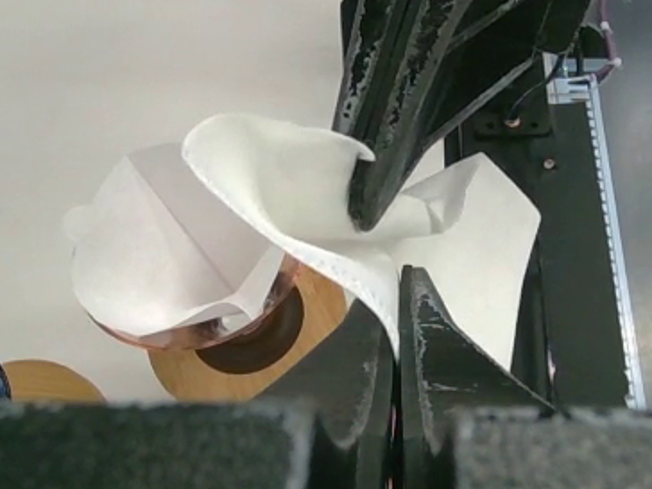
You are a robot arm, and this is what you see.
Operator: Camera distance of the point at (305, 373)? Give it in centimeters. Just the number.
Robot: 9.3
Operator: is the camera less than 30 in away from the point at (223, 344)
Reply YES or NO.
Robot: YES
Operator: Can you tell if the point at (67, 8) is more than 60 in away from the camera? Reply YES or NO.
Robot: NO
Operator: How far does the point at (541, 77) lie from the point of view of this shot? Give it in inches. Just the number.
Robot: 25.0
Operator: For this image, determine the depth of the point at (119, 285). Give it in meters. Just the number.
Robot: 0.349
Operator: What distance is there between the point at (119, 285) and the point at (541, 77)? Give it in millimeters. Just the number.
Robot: 450
